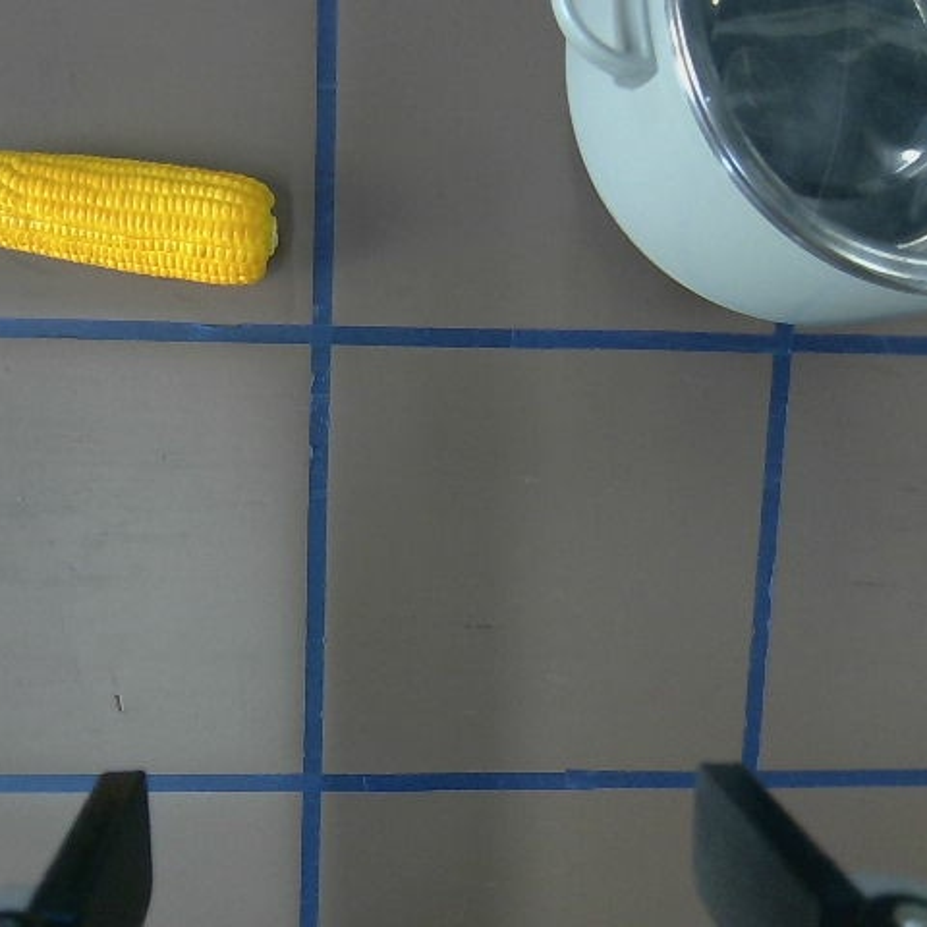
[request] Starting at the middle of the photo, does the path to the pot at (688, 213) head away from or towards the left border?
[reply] away from
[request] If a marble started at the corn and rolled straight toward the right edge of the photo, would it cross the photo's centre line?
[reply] yes
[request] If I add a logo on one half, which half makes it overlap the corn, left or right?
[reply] left
